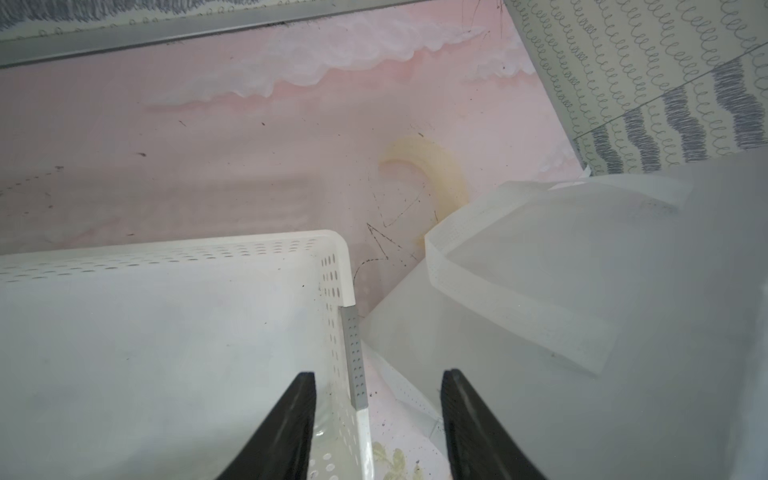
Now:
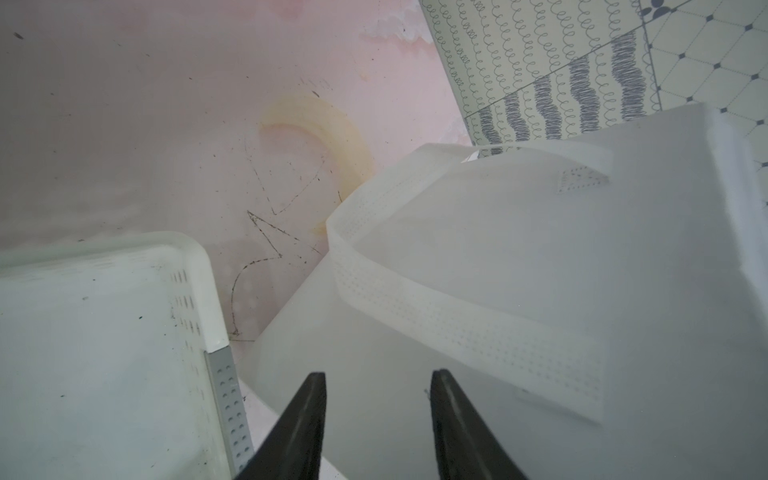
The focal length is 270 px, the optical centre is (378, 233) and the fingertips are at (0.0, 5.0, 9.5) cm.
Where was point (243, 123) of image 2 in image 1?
[368, 161]
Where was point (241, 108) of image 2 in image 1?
[367, 150]
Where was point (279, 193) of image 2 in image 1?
[389, 211]
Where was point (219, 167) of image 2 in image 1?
[351, 192]
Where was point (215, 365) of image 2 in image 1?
[347, 316]
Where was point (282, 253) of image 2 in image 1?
[388, 256]
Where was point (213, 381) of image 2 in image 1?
[345, 325]
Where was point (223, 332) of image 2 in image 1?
[353, 296]
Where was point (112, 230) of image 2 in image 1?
[288, 229]
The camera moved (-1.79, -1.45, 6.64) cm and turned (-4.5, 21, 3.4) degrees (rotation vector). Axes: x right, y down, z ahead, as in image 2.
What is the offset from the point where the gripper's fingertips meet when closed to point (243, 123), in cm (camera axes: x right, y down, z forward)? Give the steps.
In image 1: (368, 161)
Lens distortion: small, but non-square pixels can throw off triangulation
Depth ≈ 25.5 cm
Right of the camera ≈ -12.8 cm
Down from the camera ≈ -9.7 cm
From the fingertips = (right, down, depth) − fingertips = (-12.8, -9.7, 25.5) − (0.0, 5.0, 9.5) = (-12.8, -14.7, 16.0) cm
If I closed now, would that point be between the fingertips? no
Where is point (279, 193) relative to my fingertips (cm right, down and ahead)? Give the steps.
In image 1: (389, 211)
Lens distortion: small
With the camera's turn undone = (389, 211) rotated by (4.5, -21, -3.4) degrees = (284, 190)
Shift in x = 284 − 279 = 5 px, too small to triangulate
Depth ≈ 27.0 cm
Right of the camera ≈ -10.0 cm
Down from the camera ≈ -3.8 cm
From the fingertips = (right, down, depth) − fingertips = (-10.0, -3.8, 27.0) − (0.0, 5.0, 9.5) = (-10.0, -8.8, 17.5) cm
If I closed now, would that point be between the fingertips? no
